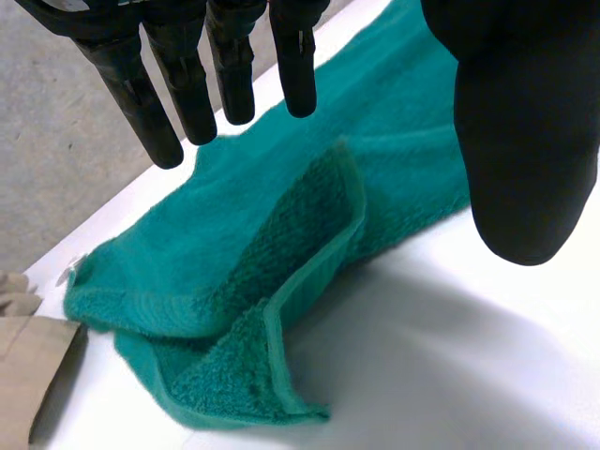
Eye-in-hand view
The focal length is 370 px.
Can you tell if pixel (10, 336) is more than 46 centimeters away from the camera? Write 1 for yes and 0 for no. Answer: 0
Which is closest to the camera between pixel (38, 248) and pixel (60, 388)? Answer: Pixel (60, 388).
How far away does pixel (89, 80) sit from the point where this was shot? Answer: 56.3 centimeters.
Estimate the distance that separates pixel (38, 248) and pixel (449, 338). Answer: 63.9 centimeters.
Checking: how far is pixel (449, 338) from my camera right now? Answer: 16.0 centimeters.
How much distance separates the camera from pixel (79, 120)? Answer: 56.9 centimeters.
distance from camera to pixel (65, 171)? Answer: 57.5 centimeters.
